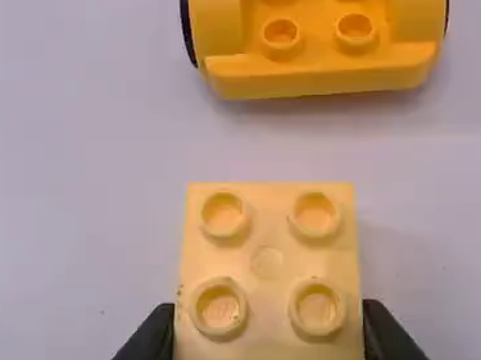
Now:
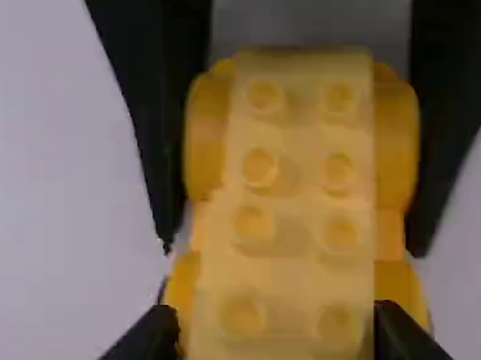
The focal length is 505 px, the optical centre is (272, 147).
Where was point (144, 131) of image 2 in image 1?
moved
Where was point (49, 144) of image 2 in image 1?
out of view
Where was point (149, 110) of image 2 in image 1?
moved
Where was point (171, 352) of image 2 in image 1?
on the gripper
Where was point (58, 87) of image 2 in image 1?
out of view
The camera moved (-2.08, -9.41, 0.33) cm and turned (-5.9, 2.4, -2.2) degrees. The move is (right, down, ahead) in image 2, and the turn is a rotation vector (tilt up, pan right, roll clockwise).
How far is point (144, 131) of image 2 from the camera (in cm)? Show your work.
In image 1: it moved, so can't triangulate
Depth ≈ 11.1 cm
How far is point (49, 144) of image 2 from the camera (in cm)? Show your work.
In image 1: out of view, so can't triangulate
Depth ≈ 15.6 cm
